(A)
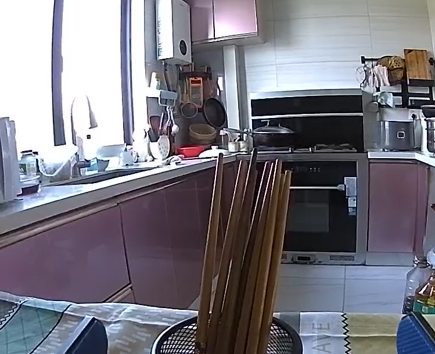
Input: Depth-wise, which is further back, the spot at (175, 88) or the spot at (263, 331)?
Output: The spot at (175, 88)
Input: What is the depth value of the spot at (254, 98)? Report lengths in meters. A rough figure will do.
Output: Around 2.9 m
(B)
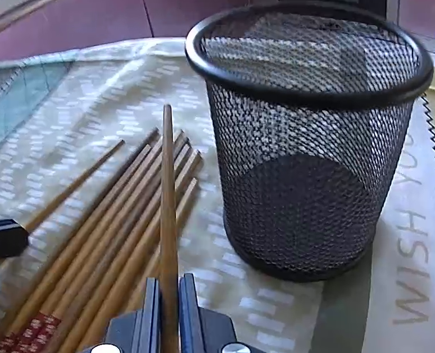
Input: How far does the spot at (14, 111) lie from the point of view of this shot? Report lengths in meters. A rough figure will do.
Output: Around 0.3 m
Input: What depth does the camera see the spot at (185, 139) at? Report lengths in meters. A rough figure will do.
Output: Around 0.2 m
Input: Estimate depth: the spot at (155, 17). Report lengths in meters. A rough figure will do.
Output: Around 1.1 m
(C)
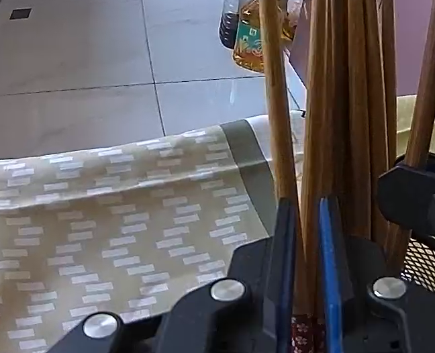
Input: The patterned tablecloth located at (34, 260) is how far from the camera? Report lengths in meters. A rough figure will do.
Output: Around 0.2 m
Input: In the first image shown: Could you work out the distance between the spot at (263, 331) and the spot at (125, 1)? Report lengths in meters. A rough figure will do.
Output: Around 2.8 m
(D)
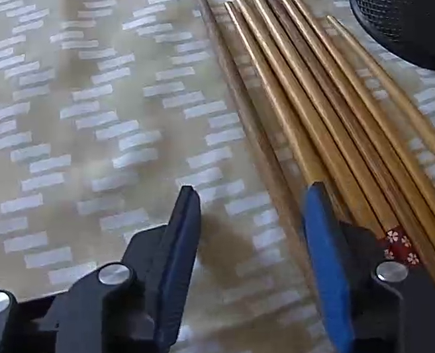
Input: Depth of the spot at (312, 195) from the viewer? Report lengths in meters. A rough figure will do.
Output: Around 0.1 m
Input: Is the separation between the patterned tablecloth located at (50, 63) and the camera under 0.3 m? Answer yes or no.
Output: Yes
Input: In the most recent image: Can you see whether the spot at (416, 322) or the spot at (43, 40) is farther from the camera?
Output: The spot at (43, 40)
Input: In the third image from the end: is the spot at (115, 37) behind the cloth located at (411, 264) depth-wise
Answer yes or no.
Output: Yes
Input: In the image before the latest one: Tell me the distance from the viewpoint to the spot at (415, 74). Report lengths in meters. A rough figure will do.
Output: Around 0.8 m
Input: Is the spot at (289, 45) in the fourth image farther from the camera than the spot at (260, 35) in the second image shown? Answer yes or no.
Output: Yes
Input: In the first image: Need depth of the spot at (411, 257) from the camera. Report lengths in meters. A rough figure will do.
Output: Around 2.2 m
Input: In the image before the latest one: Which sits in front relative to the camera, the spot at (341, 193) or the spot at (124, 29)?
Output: The spot at (341, 193)
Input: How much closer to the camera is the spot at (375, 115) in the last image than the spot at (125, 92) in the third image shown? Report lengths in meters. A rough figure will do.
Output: 1.3 m
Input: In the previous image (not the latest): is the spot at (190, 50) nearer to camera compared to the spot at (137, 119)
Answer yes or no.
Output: No
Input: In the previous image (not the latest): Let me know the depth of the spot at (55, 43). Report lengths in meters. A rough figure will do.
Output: Around 1.6 m
